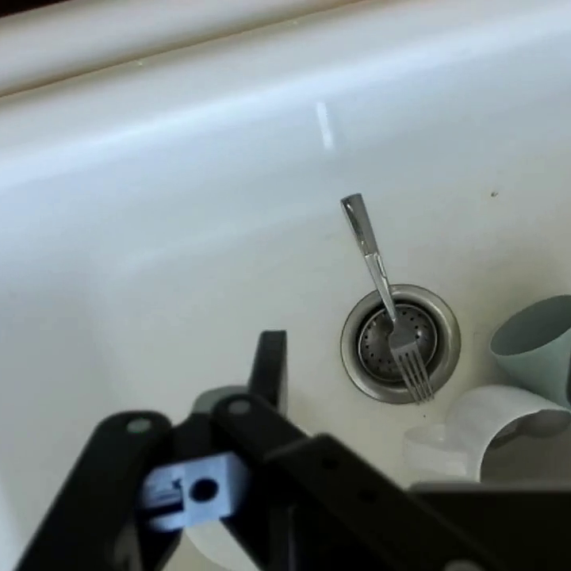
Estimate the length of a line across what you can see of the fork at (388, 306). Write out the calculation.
Physical size ≈ 20.7 cm
Edge pixels: (349, 196), (423, 402)
Apparent size = √((423 − 349)² + (402 − 196)²) = 219 px
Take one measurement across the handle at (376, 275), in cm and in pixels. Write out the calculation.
Physical size ≈ 12.5 cm
Edge pixels: (350, 195), (392, 323)
Apparent size = √((392 − 350)² + (323 − 195)²) = 135 px
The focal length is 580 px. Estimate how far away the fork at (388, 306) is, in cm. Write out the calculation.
Depth = focal length × physical size / apparent size = 580 × 20.7 / 219 = 54.8 cm
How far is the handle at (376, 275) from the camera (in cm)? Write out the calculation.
Depth = focal length × physical size / apparent size = 580 × 12.5 / 135 = 53.7 cm
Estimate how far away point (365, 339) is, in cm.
54.7
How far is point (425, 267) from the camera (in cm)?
54.2
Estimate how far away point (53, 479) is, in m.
0.39
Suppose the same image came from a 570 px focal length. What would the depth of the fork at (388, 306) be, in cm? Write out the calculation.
Depth = focal length × physical size / apparent size = 570 × 20.7 / 219 = 53.9 cm
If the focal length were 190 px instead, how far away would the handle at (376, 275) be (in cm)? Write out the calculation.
Depth = focal length × physical size / apparent size = 190 × 12.5 / 135 = 17.6 cm
